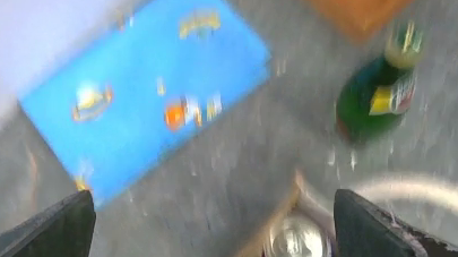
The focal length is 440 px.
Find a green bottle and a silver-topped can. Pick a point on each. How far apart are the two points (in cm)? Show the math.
Green bottle: at (373, 102), depth ~ 40.1 cm
Silver-topped can: at (297, 247), depth ~ 36.9 cm
Gap in the image plane ~ 14.5 cm
Depth gap = 40.1 - 36.9 = 3.2 cm
Distance = sqrt(gap in the image plane**2 + depth gap**2) = sqrt(14.5**2 + 3.2**2) = 14.8 cm
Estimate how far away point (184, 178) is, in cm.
51.6
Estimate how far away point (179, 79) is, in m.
0.55
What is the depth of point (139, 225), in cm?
50.4
